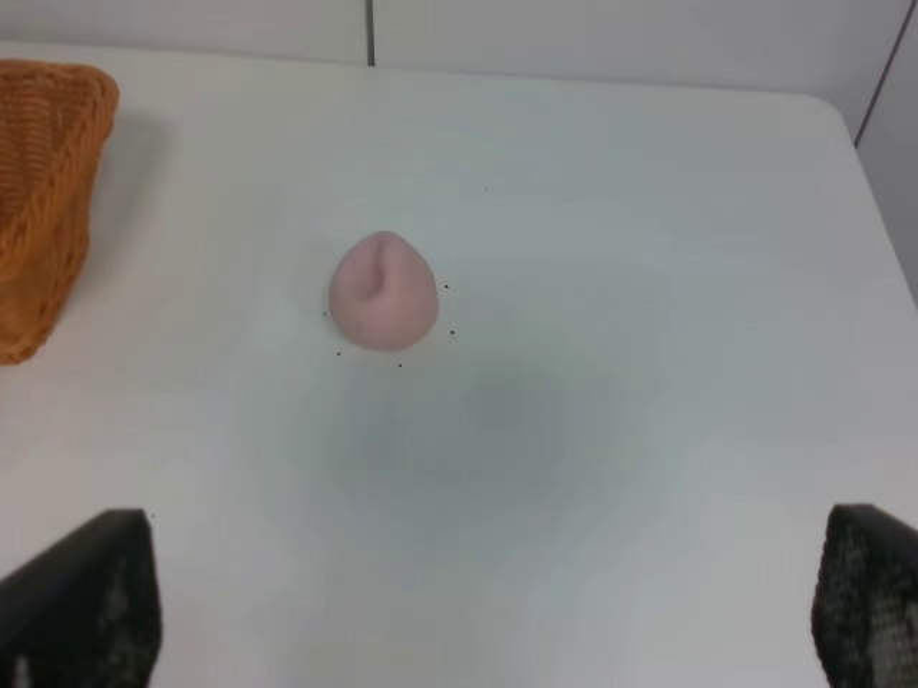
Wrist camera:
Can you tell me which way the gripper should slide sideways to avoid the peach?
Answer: right
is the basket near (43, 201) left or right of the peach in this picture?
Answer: left
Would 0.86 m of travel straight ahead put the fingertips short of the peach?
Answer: no
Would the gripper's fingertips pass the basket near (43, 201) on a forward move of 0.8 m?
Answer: yes
